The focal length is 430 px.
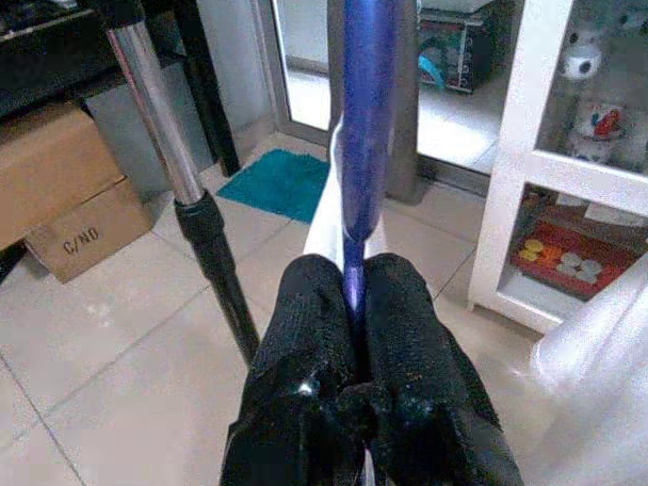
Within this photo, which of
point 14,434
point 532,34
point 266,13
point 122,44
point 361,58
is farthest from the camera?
point 266,13

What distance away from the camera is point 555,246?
3.166 ft

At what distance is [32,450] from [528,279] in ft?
3.767

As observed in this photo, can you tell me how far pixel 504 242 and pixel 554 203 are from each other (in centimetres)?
11.6

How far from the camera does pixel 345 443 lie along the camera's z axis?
0.200ft

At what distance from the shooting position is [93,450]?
88.0cm

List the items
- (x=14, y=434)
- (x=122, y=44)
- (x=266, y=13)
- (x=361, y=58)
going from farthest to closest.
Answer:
1. (x=266, y=13)
2. (x=14, y=434)
3. (x=122, y=44)
4. (x=361, y=58)

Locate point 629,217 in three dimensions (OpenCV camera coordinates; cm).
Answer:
(52.6, -4.3, 73.4)

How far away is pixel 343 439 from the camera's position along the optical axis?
0.200 feet

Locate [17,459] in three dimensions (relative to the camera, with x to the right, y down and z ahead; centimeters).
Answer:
(-64.1, 45.4, 88.9)

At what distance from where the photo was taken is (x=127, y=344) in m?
1.051

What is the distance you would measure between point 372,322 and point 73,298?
133.7 centimetres

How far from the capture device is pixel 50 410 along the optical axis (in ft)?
3.132

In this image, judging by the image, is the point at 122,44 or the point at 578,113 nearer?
the point at 122,44

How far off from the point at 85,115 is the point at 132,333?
59.6cm

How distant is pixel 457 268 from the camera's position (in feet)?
3.768

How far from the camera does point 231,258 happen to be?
0.325 meters

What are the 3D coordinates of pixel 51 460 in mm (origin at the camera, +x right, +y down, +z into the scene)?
(-563, 451, 877)

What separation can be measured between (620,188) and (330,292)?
2.464ft

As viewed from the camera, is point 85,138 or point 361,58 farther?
point 85,138

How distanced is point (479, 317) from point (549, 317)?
0.170m

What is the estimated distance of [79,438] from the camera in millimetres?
902

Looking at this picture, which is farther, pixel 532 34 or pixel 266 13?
pixel 266 13
